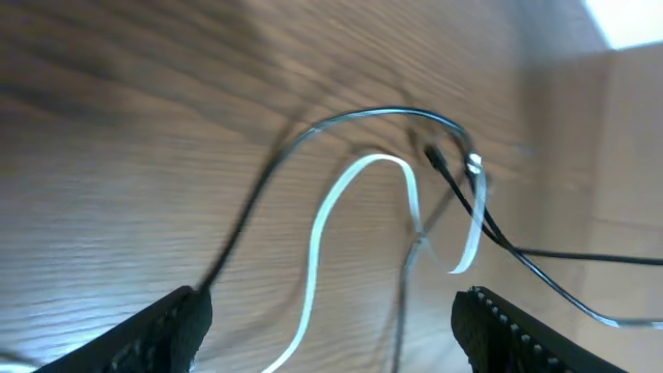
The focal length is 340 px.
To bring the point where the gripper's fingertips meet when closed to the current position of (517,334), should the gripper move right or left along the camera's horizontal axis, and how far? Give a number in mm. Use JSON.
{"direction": "right", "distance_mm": 40}

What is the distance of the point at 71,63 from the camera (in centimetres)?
13.7

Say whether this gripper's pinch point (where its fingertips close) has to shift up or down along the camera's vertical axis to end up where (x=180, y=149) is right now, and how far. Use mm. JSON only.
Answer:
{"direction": "up", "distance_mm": 52}

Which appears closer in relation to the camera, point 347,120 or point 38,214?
point 38,214

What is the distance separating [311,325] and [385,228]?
0.100m

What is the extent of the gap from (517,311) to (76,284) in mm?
169

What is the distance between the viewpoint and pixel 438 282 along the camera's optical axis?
0.355m

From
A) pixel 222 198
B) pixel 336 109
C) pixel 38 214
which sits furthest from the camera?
pixel 336 109

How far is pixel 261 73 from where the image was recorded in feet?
0.642

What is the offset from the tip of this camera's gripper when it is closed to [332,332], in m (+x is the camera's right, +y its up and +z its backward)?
(-0.001, -0.076, -0.159)

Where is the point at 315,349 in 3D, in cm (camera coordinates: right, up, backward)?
(-1.4, -11.9, -24.4)

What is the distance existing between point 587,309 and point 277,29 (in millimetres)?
961

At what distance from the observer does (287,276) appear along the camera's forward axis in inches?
8.71

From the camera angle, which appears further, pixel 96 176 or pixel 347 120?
pixel 347 120

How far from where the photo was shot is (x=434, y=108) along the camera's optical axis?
0.320 m

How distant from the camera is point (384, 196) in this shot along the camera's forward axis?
0.924 ft

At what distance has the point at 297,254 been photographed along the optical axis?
225mm

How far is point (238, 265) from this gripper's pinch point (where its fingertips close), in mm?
116

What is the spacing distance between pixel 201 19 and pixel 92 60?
0.055m

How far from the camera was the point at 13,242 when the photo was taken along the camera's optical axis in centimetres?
13.0

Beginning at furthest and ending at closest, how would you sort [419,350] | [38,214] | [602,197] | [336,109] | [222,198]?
[602,197] > [419,350] > [336,109] > [222,198] > [38,214]

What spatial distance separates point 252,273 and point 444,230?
22.4cm

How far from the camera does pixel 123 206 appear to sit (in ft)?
0.507

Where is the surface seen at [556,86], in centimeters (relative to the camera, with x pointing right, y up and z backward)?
(37.9, 17.1, -56.7)

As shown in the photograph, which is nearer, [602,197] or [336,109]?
[336,109]

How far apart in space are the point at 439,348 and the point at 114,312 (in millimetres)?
329

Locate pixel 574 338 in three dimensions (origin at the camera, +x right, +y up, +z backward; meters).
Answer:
(0.588, -0.370, -0.813)
